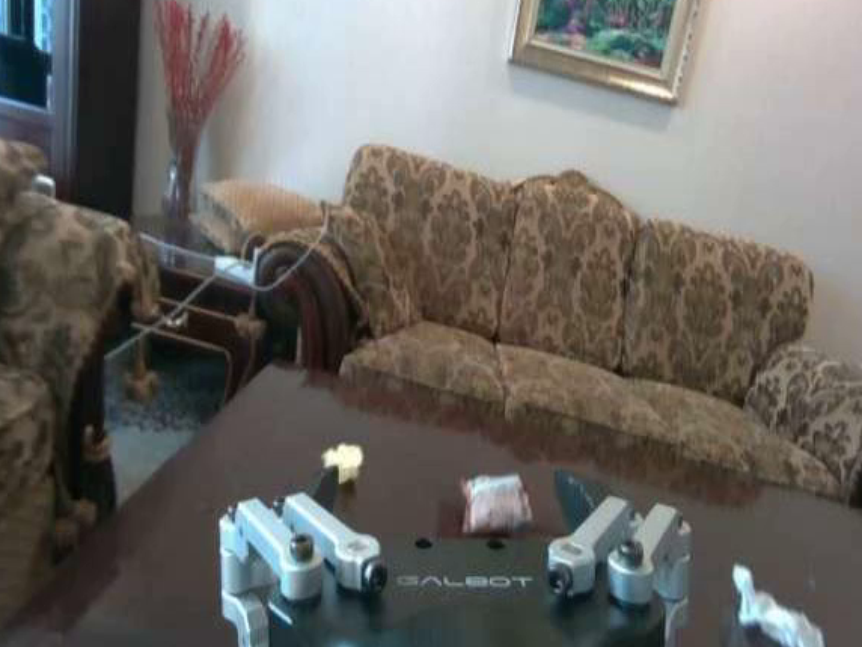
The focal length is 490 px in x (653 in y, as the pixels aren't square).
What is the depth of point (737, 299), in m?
2.049
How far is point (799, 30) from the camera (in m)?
2.213
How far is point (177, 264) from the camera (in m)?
1.720
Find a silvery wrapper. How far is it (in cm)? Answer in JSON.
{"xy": [493, 504], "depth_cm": 73.2}
